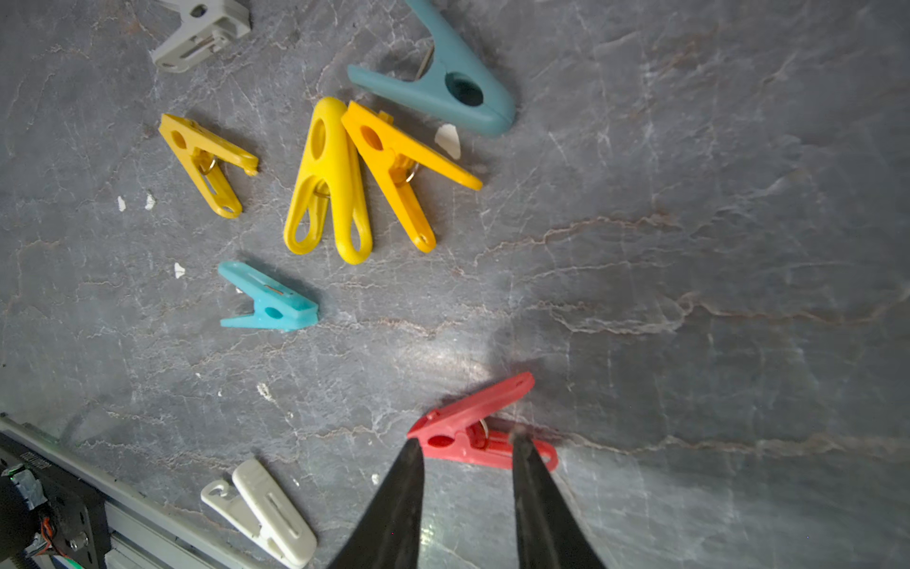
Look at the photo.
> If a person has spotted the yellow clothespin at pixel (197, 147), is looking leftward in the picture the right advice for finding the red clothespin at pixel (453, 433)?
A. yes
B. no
B.
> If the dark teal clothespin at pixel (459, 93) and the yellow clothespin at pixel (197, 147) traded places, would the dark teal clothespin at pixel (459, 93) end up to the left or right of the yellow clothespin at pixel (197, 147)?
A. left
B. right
A.
